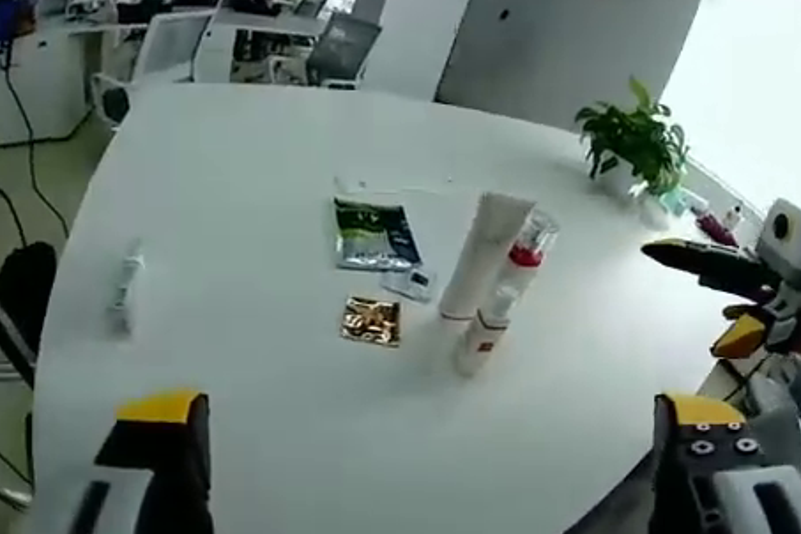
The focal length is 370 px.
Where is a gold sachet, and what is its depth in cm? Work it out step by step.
Location: (372, 322)
Endpoints: (344, 317), (398, 325)
Apparent size = √((398 − 344)² + (325 − 317)²) = 55 px
True size ≈ 6.2 cm
Distance = focal length × true size / apparent size = 370 × 6.2 / 55 = 41.7 cm
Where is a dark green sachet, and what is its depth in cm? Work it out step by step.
Location: (375, 234)
Endpoints: (339, 232), (413, 238)
Apparent size = √((413 − 339)² + (238 − 232)²) = 74 px
True size ≈ 10.9 cm
Distance = focal length × true size / apparent size = 370 × 10.9 / 74 = 54.5 cm
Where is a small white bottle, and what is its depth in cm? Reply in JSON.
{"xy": [476, 340], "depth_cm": 35.5}
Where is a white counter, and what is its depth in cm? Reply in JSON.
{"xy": [269, 460], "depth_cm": 24.4}
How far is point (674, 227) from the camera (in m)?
1.11
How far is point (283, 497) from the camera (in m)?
0.22
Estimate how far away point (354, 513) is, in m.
0.23
